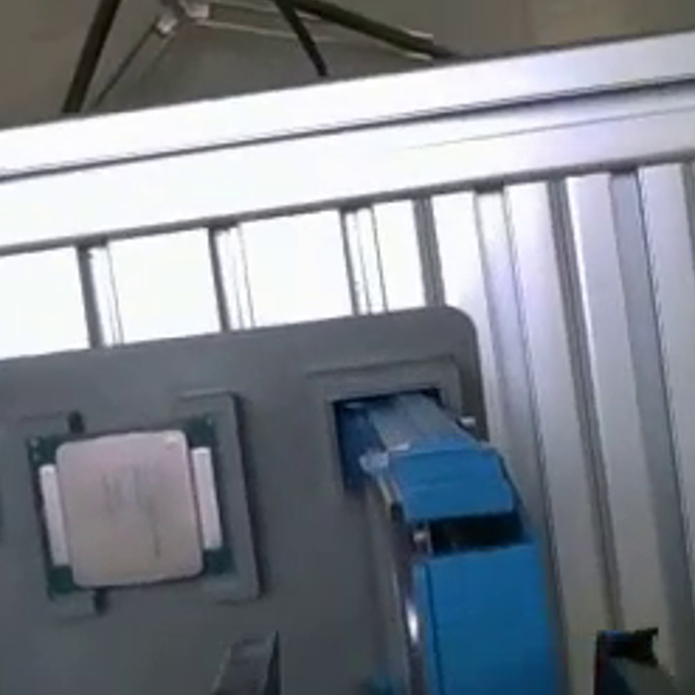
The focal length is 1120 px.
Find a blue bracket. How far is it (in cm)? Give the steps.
Position in the image: (434, 471)
Opposite edges: (411, 570), (527, 526)
Apparent span = sqrt((527 - 411)^2 + (570 - 526)^2) = 124 px
True span: about 2.1 cm
Distance = focal length * true span / apparent span = 1120 * 2.1 / 124 = 19.0 cm
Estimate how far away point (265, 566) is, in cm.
31.9
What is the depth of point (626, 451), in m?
0.335
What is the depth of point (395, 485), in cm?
19.9
